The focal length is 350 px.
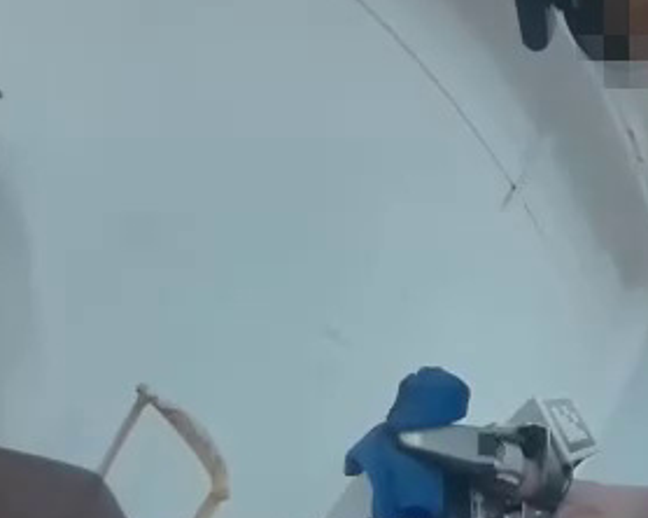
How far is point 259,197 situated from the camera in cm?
115.9

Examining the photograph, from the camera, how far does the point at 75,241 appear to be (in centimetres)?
94.2

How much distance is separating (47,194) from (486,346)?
176.6 centimetres

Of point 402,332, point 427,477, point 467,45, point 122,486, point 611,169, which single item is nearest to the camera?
point 427,477

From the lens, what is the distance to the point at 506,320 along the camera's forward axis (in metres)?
1.55

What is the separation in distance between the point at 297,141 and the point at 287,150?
48 mm

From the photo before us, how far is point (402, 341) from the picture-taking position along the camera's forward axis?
4.374 feet

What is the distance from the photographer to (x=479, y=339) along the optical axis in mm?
1485

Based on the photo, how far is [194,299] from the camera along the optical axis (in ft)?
3.49

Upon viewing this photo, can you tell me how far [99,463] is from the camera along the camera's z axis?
89.6 centimetres

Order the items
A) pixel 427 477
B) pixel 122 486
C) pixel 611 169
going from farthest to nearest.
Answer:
pixel 611 169, pixel 122 486, pixel 427 477

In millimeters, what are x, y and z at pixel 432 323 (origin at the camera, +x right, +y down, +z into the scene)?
(443, 248, 1390)

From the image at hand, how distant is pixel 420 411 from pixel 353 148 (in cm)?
116.2

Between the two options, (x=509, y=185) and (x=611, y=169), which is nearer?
(x=509, y=185)

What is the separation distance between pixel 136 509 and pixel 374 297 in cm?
116.6

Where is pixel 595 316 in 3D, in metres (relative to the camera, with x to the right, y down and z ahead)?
(1.668, 0.258, 1.865)

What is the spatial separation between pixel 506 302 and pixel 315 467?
114.3cm

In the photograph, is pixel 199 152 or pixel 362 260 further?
pixel 362 260

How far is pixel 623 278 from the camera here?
79.05 inches

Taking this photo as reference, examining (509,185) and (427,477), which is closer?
(427,477)

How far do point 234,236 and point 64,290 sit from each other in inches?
21.58

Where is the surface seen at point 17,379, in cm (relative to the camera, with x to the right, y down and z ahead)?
(-95.1, 31.0, 83.0)

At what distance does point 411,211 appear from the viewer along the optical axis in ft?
4.49
